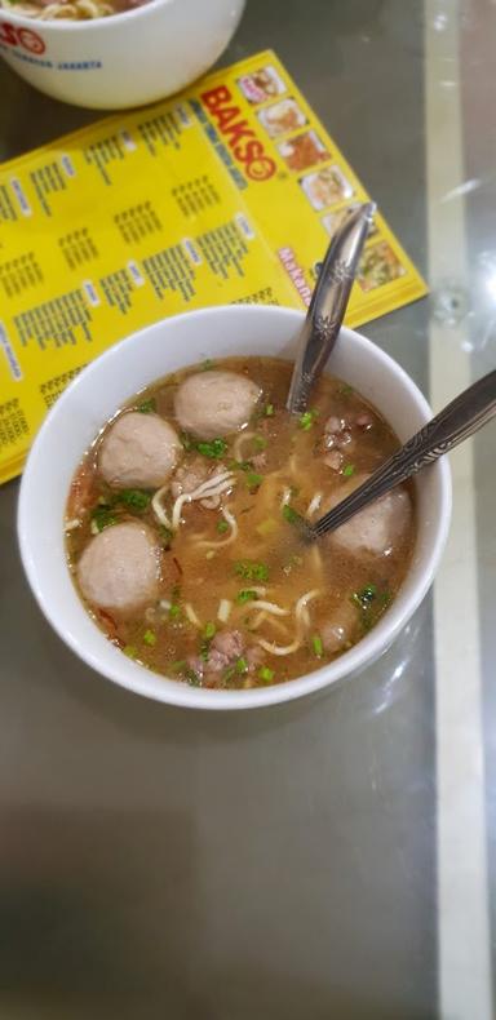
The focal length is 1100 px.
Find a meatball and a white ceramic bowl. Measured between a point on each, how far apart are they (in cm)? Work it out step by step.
Meatball: pixel (120, 568), depth ≈ 44.0 cm
White ceramic bowl: pixel (138, 375), depth ≈ 46.3 cm
Gap across the image ≈ 8.1 cm
Depth gap = 46.3 - 44.0 = 2.3 cm
Distance = sqrt(gap across the image^2 + depth gap^2) = sqrt(8.1^2 + 2.3^2) = 8.4 cm
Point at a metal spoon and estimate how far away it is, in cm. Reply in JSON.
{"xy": [327, 305], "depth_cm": 41.1}
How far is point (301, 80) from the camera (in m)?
0.596
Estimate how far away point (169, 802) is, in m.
0.481
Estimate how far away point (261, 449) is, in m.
0.465
